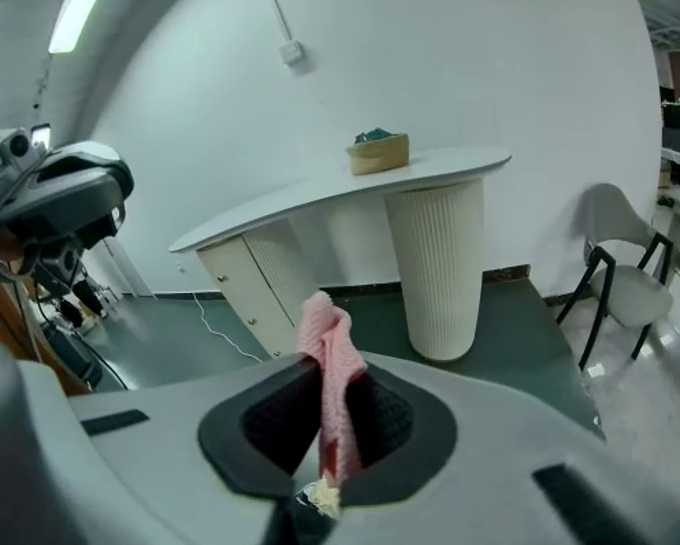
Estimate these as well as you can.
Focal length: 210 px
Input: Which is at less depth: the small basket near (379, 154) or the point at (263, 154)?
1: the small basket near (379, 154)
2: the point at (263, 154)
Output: 1
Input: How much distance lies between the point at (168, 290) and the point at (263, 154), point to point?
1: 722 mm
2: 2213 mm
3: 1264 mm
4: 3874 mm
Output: 2
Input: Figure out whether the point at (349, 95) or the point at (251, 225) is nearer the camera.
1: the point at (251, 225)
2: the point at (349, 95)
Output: 1
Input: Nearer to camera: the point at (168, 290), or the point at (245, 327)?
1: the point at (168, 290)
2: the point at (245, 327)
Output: 2
